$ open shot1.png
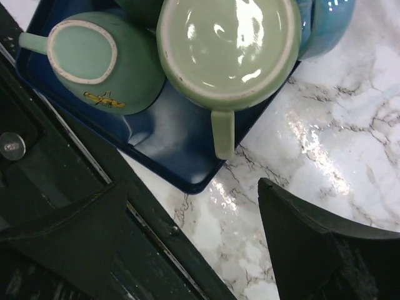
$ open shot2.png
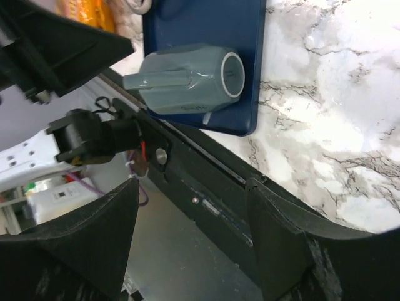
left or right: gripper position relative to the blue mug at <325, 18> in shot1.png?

left

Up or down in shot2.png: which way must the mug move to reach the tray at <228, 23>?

up

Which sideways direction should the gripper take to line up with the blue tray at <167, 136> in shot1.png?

left

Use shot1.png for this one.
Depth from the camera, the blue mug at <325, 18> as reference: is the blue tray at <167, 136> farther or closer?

farther

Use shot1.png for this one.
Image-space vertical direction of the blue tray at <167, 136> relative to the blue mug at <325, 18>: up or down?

down

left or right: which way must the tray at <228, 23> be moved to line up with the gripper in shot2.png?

left

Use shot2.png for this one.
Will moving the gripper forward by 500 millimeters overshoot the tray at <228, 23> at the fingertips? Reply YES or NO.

YES

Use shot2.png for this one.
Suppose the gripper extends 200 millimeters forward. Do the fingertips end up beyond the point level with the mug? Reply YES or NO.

YES

